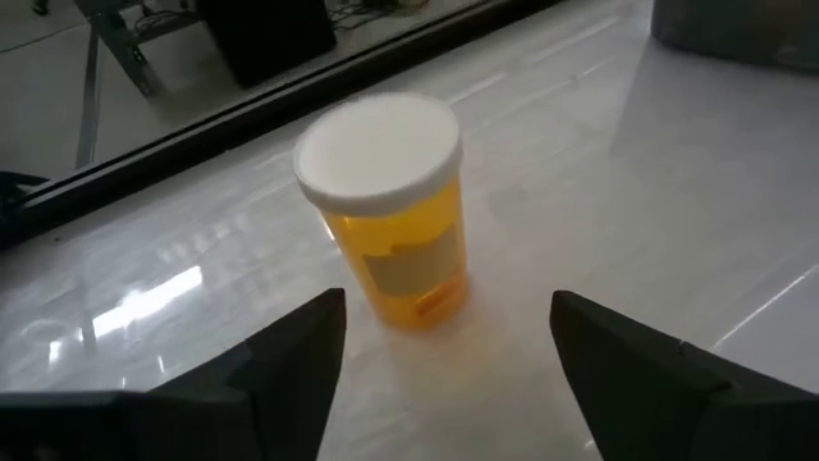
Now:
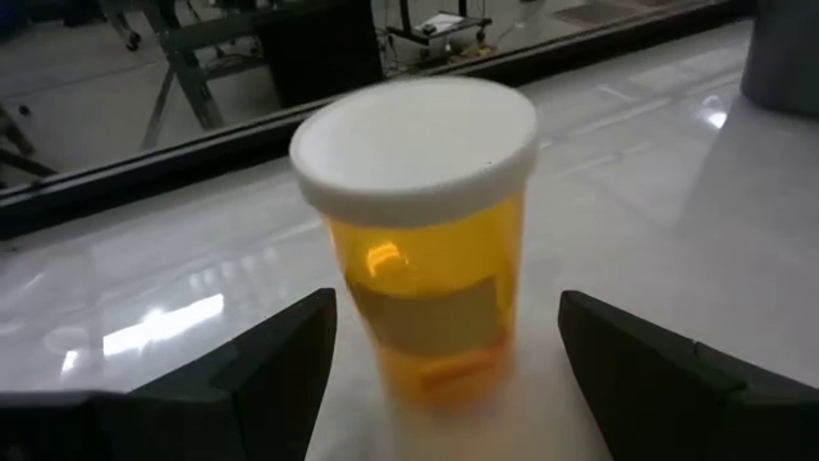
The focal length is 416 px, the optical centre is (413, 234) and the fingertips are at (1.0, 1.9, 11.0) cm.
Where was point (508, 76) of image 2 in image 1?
[463, 33]
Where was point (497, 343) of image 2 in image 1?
[457, 272]
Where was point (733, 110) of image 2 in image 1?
[647, 52]
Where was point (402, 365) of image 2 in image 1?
[397, 303]
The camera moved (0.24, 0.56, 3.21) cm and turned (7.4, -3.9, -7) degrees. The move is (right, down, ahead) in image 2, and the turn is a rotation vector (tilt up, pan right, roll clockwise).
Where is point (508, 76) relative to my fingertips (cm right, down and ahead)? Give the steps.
Same point in image 1: (463, 33)
Lens distortion: small
With the camera's turn undone = (463, 33) rotated by (-7.4, 3.9, 7) degrees = (509, 102)
Parallax in y = 102 - 76 = 26 px
Pixels from centre = 102 - 234 = -132 px
Depth = (focal length · move down - pixels from centre · move ahead) / parallax = (416 · 0.56 - (-132) · 3.21) / 26 = (232.96 - (-423.72)) / 26 = 656.68 / 26 = 25.3 cm
Right of the camera = (x - centre x) · depth / focal length = (508 - 413) · 25.3 / 416 = 5.8 cm
Down from the camera = (y - centre y) · depth / focal length = (76 - 234) · 25.3 / 416 = -9.6 cm
Offset = (right, down, depth) - fingertips = (5.8, -9.6, 25.3) - (1.0, 1.9, 11.0) = (4.8, -11.5, 14.3) cm
Between the fingers? no
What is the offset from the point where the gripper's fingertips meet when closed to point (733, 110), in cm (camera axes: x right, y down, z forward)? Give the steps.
Same point in image 1: (647, 52)
Lens distortion: small
With the camera's turn undone = (647, 52) rotated by (-7.4, 3.9, 7) degrees = (692, 138)
Parallax in x = 692 - 733 = -41 px
Pixels from centre = 692 - 413 = 279 px
Depth = (focal length · move right - pixels from centre · move ahead) / parallax = (416 · 0.24 - 279 · 3.21) / (-41) = (99.84 - 895.59) / (-41) = -795.75 / (-41) = 19.4 cm
Right of the camera ≈ 15.2 cm
Down from the camera ≈ -5.8 cm
Offset = (right, down, depth) - fingertips = (15.2, -5.8, 19.4) - (1.0, 1.9, 11.0) = (14.2, -7.7, 8.4) cm
Between the fingers? no
